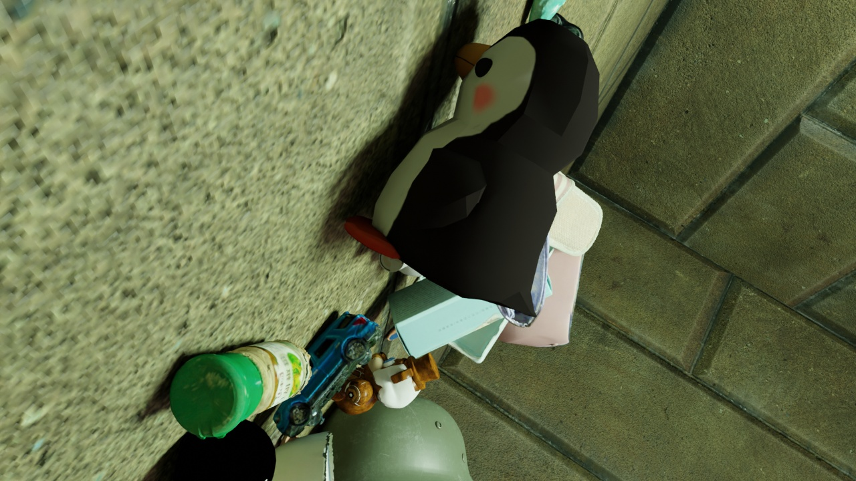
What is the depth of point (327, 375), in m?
0.508
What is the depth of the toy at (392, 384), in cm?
62.6
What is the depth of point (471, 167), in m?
0.348
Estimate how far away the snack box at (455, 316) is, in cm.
68.1
